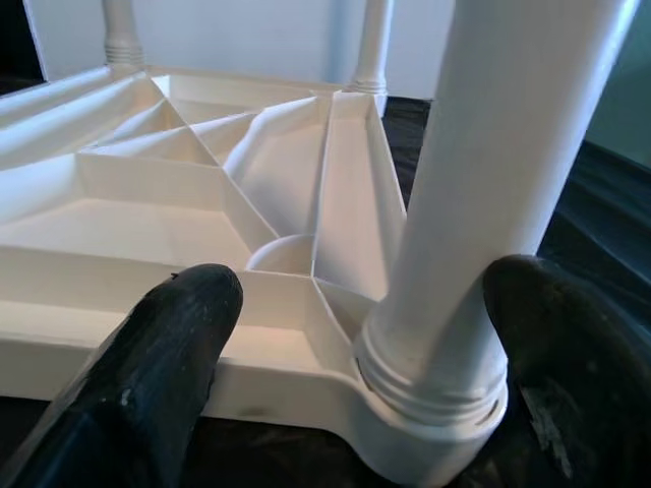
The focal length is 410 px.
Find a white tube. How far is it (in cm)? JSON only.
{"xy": [527, 65], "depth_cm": 7.8}
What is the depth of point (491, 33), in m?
0.08
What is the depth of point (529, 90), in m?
0.08
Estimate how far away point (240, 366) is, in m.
0.12
